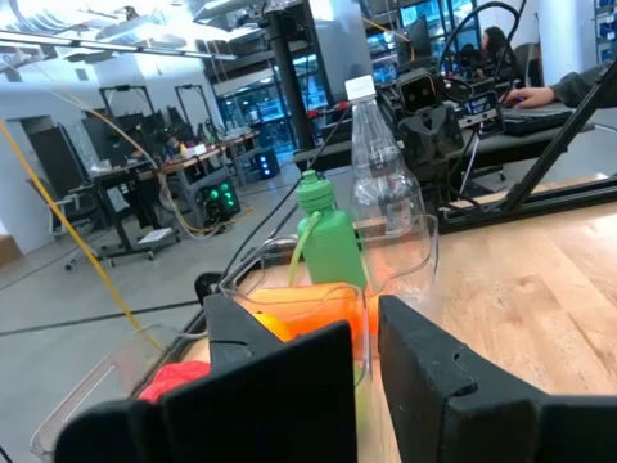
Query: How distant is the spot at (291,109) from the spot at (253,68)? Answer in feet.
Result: about 14.4 feet
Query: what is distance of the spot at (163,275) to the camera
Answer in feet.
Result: about 11.9 feet
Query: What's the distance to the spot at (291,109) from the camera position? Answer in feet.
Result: about 4.1 feet
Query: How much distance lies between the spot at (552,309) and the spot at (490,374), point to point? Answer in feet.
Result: about 1.5 feet
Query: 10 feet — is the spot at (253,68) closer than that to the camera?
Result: no
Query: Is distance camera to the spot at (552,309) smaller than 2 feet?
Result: yes
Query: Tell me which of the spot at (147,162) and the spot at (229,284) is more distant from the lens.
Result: the spot at (147,162)
